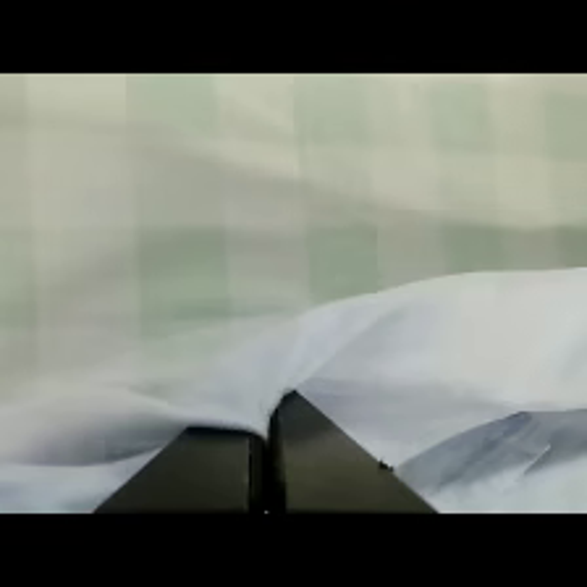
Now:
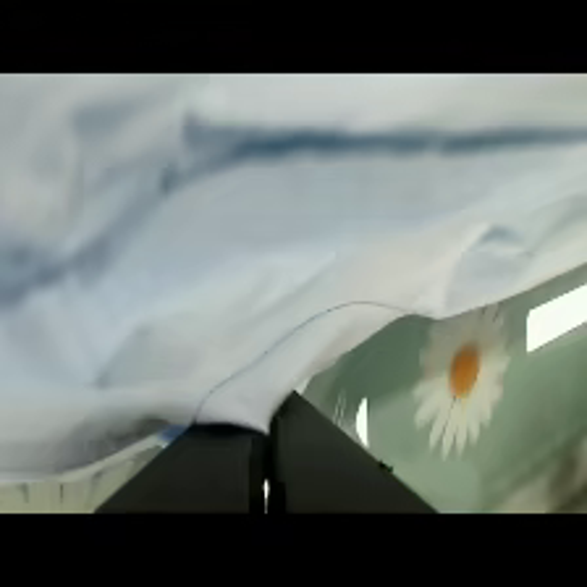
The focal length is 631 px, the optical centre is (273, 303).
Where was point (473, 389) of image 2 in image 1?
out of view
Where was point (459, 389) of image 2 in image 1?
out of view
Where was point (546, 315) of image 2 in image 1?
out of view
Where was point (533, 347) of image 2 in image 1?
out of view
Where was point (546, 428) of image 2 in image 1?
out of view
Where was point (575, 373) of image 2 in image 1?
out of view
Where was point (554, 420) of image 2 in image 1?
out of view
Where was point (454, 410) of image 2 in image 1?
out of view
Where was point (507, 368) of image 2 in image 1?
out of view
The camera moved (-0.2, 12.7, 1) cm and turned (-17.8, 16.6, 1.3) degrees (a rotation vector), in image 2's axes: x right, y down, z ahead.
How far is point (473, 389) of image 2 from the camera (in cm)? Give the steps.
Match in image 1: out of view, so can't triangulate
Depth ≈ 48.4 cm
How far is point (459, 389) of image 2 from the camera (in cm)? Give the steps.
Match in image 1: out of view, so can't triangulate
Depth ≈ 47.4 cm
